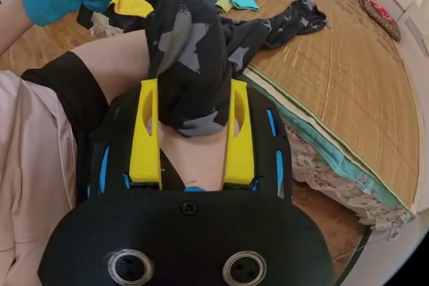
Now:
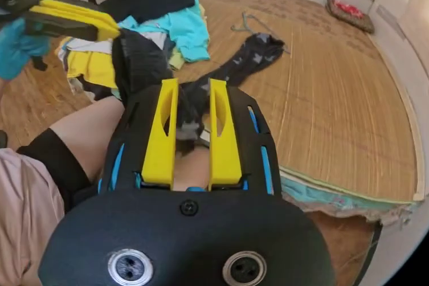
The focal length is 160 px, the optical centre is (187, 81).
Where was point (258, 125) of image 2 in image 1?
on the gripper
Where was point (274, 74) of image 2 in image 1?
[318, 42]
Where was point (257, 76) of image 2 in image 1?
[303, 38]
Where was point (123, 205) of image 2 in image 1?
on the gripper
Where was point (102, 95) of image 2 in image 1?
[135, 27]
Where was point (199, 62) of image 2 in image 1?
[247, 11]
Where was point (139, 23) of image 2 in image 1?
out of view
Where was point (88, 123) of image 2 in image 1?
[119, 49]
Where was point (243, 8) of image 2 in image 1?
out of view
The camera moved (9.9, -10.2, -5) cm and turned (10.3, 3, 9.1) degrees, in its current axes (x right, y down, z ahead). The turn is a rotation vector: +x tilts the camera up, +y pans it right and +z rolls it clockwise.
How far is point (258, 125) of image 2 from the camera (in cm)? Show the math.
In image 1: it moves with the camera, so can't triangulate
Depth by eye: about 8.1 cm
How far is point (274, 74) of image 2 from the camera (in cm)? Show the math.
In image 1: (318, 42)
Lens distortion: too large to triangulate
Depth by eye: about 55.0 cm
